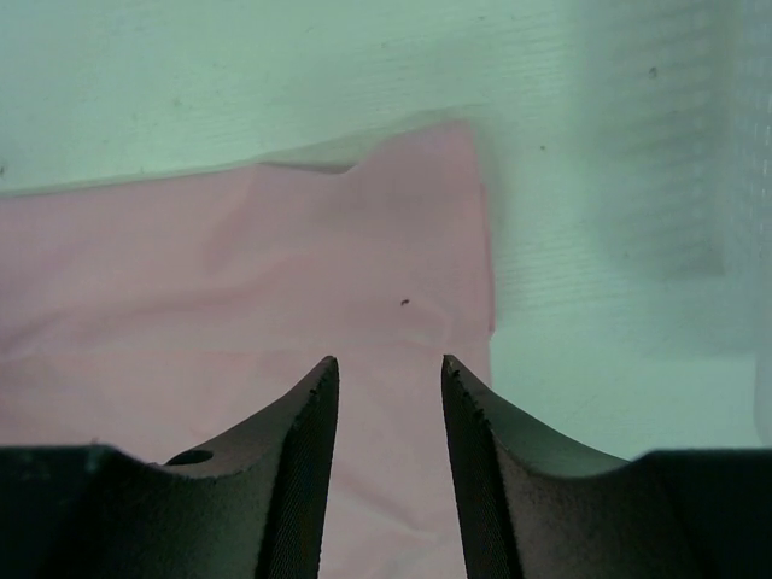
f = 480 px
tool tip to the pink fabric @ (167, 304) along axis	8 centimetres
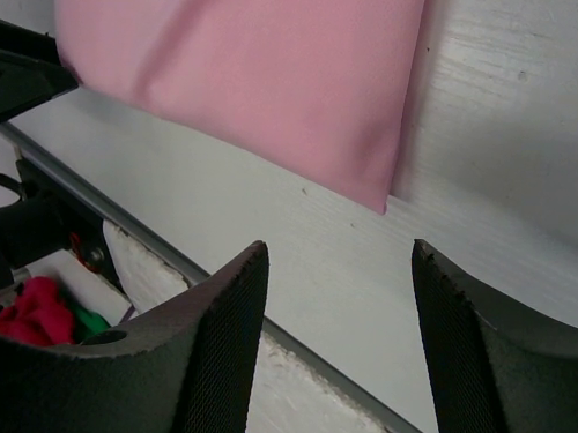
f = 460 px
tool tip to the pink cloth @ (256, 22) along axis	9 centimetres
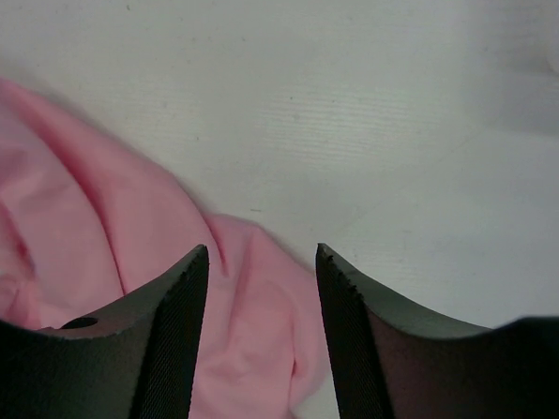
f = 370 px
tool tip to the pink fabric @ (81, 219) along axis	12 centimetres
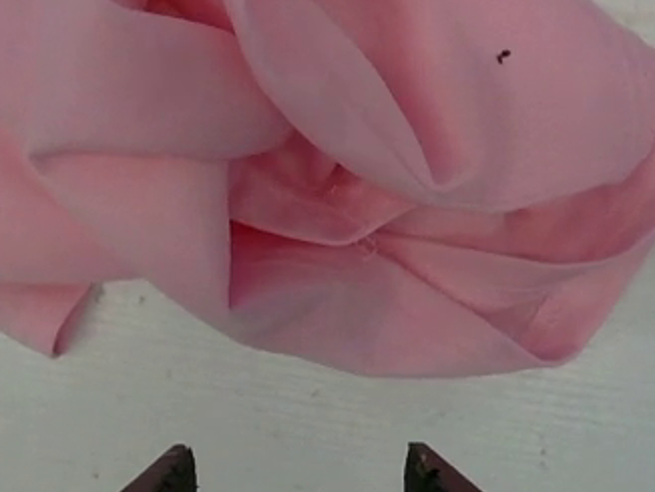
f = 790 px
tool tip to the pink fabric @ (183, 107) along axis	7 centimetres
